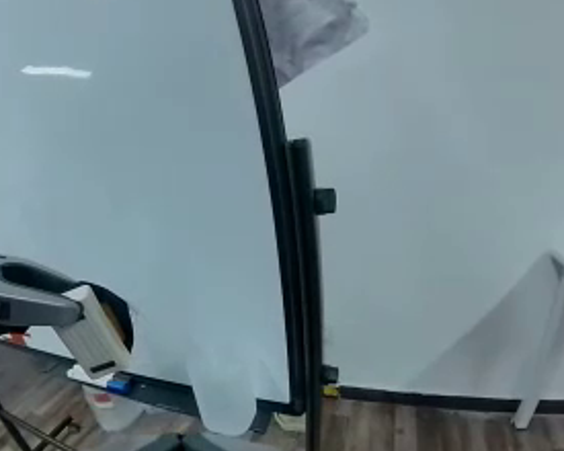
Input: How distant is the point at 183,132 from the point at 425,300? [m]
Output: 1.194 m
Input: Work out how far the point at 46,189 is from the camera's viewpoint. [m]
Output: 0.364 m
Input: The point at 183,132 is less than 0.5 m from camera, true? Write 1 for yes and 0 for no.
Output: 1
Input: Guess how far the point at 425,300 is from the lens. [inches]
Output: 48.2 in
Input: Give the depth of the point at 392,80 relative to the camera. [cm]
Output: 106.4 cm
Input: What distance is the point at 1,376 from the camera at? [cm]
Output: 144.1 cm
